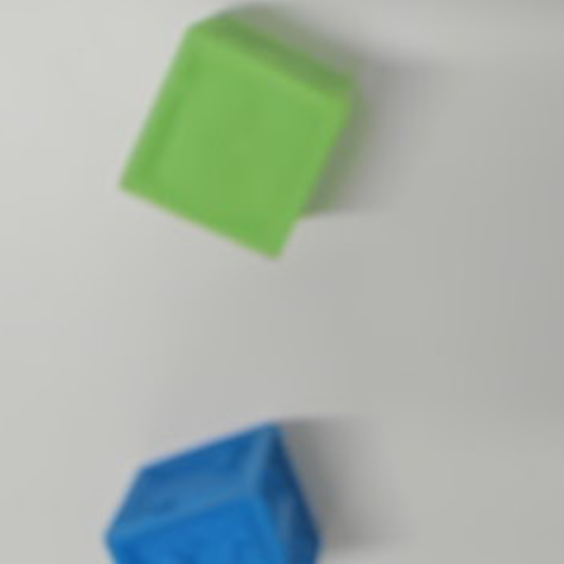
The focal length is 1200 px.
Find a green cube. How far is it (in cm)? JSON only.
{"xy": [247, 117], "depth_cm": 36.2}
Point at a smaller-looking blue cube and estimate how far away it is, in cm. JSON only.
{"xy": [212, 536], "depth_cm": 39.5}
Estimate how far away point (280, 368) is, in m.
0.436
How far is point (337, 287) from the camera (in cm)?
42.9
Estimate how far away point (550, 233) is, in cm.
42.6
